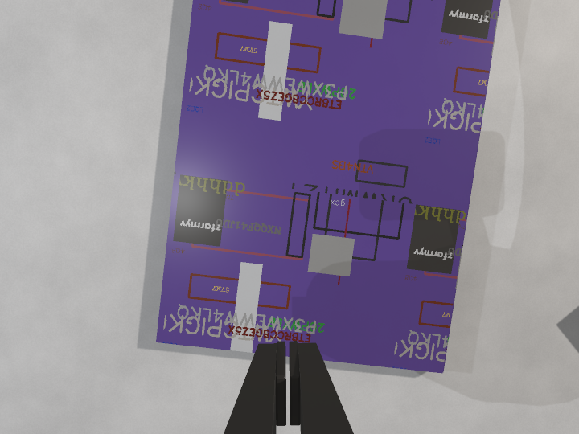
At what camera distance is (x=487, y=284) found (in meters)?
0.243

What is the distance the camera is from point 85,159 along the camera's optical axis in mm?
230

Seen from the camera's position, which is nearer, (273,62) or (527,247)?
(273,62)

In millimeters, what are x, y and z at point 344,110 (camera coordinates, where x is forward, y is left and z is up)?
(223, -30, 58)

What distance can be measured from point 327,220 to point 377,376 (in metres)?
0.101

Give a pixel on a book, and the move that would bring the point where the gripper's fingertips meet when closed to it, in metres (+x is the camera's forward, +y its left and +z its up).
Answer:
[326, 176], offset (0.114, -0.021, 0.062)

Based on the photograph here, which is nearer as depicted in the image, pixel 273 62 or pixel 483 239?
pixel 273 62

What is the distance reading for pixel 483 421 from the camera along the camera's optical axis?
0.249 metres

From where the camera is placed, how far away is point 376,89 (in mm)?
223

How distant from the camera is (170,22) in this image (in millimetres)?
226

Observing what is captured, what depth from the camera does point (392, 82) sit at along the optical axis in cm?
22.3

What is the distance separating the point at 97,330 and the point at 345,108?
0.190 meters

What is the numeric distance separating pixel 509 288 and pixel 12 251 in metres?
0.291

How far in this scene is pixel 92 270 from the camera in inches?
9.22

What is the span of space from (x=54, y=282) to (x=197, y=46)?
0.156 meters

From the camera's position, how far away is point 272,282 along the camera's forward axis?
228 millimetres

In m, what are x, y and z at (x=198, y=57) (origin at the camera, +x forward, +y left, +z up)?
(0.218, 0.049, 0.086)
